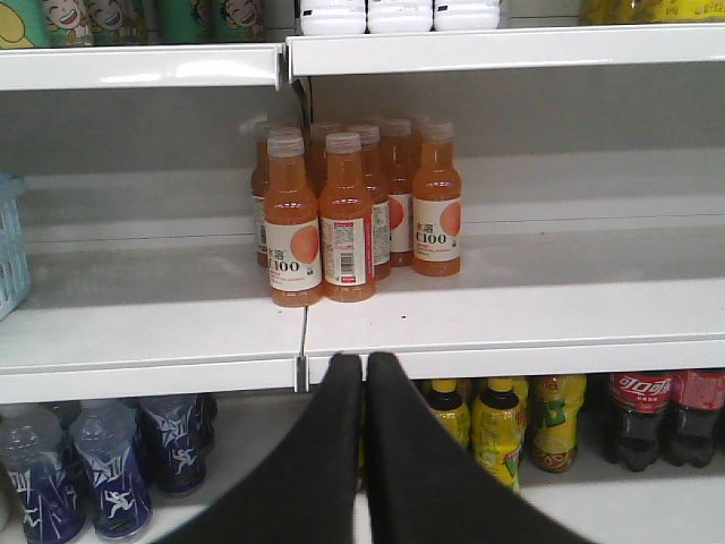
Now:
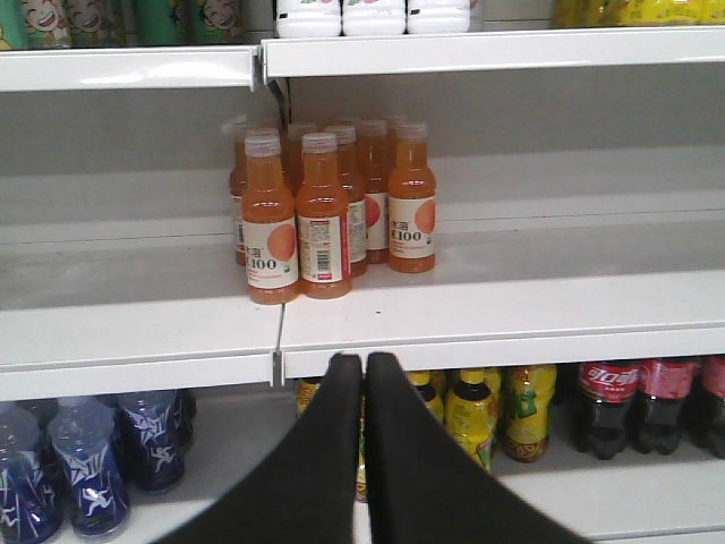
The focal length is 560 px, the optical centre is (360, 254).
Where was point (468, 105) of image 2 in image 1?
[495, 104]
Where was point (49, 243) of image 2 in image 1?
[73, 243]
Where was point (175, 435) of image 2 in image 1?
[196, 437]
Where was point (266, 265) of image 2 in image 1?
[289, 267]
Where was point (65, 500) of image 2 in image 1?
[87, 501]
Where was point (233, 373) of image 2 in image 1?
[255, 377]
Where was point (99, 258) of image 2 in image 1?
[121, 259]
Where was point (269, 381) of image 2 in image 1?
[293, 386]
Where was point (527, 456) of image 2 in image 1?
[555, 466]
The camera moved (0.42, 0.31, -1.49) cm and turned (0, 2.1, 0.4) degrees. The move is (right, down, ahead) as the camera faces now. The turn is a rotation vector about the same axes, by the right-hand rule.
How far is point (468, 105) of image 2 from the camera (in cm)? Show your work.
Match in image 1: (495, 104)
Lens distortion: small
With the camera's turn undone = (495, 104) rotated by (0, -2.1, -0.4) degrees = (472, 104)
Disparity in x = 472 - 468 = 4 px, too small to triangulate
Estimated depth ≈ 84.9 cm
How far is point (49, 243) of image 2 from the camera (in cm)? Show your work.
Match in image 1: (73, 243)
Lens distortion: small
With the camera's turn undone = (73, 243) rotated by (0, -2.1, -0.4) degrees = (47, 245)
Disparity in x = 47 - 49 = -2 px, too small to triangulate
Estimated depth ≈ 86.1 cm
